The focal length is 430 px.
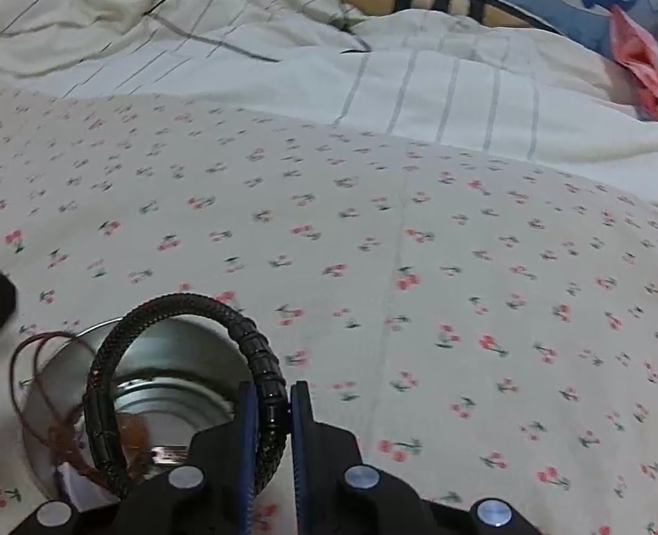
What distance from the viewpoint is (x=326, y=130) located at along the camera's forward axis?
0.399 m

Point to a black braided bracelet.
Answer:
[105,382]

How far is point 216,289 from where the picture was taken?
24.3cm

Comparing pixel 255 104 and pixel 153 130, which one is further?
pixel 255 104

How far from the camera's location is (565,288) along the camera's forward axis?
0.887 ft

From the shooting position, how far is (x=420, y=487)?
165 millimetres

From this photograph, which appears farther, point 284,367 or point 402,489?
point 284,367

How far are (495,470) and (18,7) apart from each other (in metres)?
0.798

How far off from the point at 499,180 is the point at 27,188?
394 millimetres

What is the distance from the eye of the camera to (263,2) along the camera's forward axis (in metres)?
0.663

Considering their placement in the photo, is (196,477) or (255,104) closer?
(196,477)

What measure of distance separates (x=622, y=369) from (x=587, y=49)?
0.734 m

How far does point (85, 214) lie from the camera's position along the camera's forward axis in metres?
0.265

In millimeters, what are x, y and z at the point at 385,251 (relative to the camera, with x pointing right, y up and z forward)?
(37, 10, 276)

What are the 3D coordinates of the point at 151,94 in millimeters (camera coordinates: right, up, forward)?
(-193, 199, 422)

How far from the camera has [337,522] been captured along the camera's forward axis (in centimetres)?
6.9

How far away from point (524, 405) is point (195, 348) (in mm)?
169

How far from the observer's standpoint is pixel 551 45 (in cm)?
65.6
